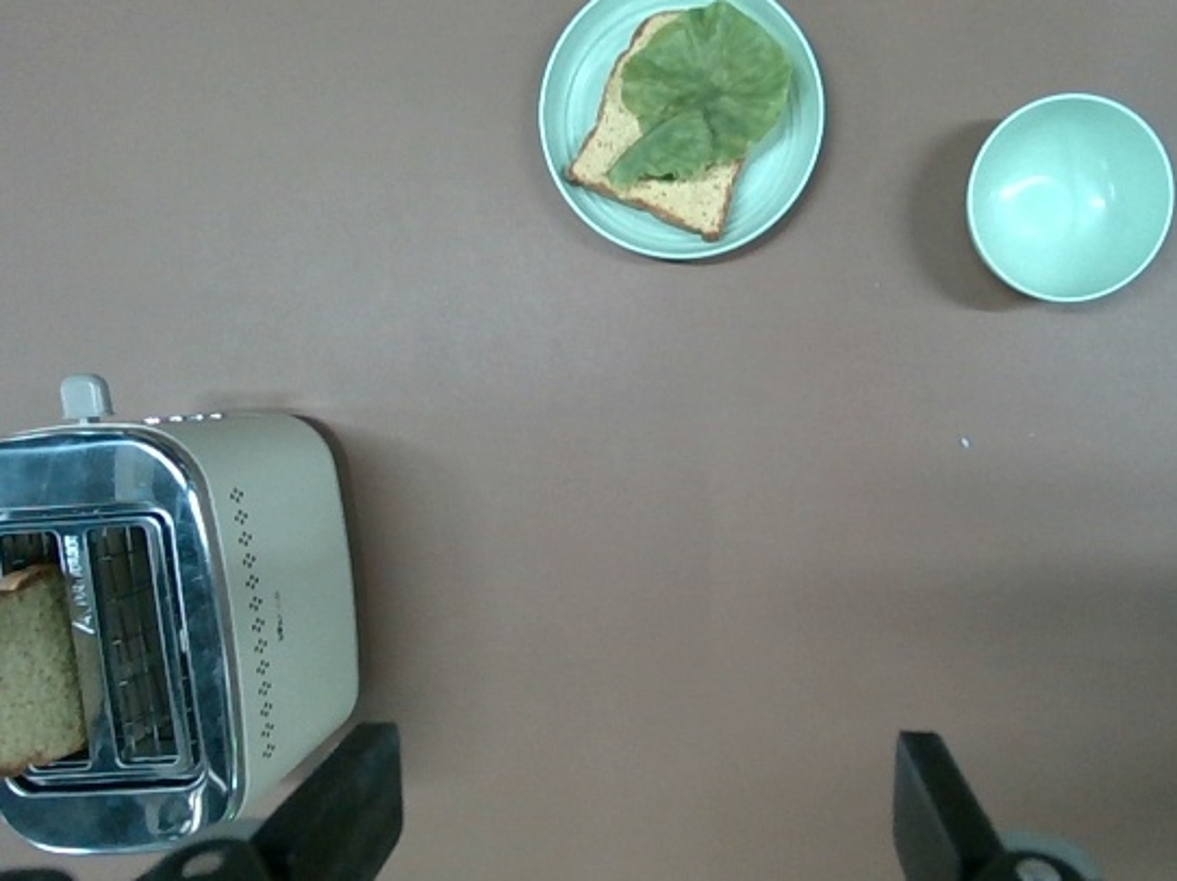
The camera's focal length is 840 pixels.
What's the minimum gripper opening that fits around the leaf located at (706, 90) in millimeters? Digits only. 101
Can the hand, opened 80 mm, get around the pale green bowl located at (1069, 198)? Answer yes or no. No
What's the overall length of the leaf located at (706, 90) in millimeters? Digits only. 147
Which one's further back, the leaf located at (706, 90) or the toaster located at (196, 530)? leaf
